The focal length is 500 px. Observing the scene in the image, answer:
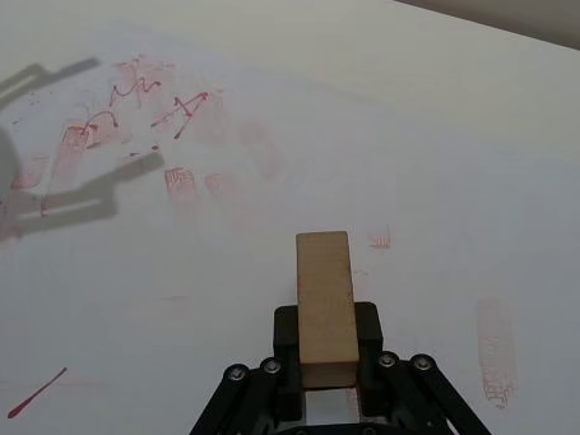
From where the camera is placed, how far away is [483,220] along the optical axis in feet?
0.67

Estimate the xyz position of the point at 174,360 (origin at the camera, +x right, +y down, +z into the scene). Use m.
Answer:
(-0.042, 0.052, 0.188)

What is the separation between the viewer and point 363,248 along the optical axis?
20.1cm

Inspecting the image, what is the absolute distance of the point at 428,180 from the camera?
0.699 ft

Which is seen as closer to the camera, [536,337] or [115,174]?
[536,337]

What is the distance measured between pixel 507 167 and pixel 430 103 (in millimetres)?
48

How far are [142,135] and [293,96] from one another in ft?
0.24

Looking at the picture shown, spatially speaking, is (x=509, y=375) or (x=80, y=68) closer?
(x=509, y=375)

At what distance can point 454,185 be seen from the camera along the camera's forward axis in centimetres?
21.1

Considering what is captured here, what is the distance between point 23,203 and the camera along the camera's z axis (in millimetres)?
225

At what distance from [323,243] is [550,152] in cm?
12.1

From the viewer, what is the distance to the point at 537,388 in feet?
0.56

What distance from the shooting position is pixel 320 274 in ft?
0.54

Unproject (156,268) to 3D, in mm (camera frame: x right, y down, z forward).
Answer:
(-53, 20, 205)

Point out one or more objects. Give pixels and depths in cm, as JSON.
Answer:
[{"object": "stamp", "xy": [326, 299], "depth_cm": 16.0}, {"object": "paper", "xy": [442, 181], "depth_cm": 21.3}]

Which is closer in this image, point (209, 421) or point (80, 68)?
point (209, 421)

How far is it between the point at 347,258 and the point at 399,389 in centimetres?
4.5

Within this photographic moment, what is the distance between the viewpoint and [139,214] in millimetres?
217
